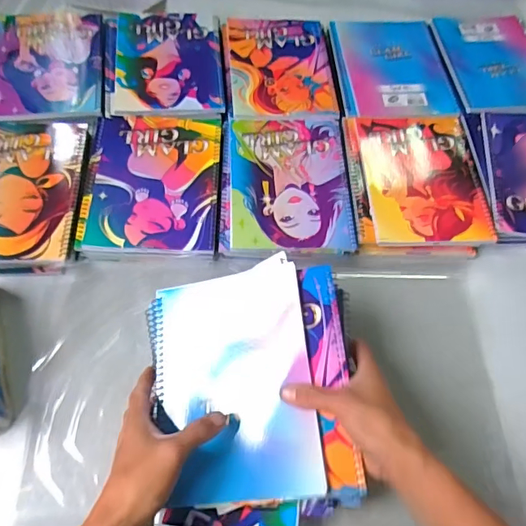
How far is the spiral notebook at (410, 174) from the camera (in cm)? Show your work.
Edge pixels: (350, 182), (481, 182)
Actual size ≈ 16.9 cm
Size in pixels = 481 − 350 = 131 px
Focal length ≈ 460 px
Distance from the camera = focal length × actual size / size in pixels = 460 × 16.9 / 131 = 59.3 cm
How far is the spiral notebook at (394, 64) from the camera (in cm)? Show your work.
Edge pixels: (329, 23), (459, 113)
Actual size ≈ 23.4 cm
Size in pixels = √((459 − 329)² + (113 − 23)²) = 158 px
Distance from the camera = focal length × actual size / size in pixels = 460 × 23.4 / 158 = 68.1 cm
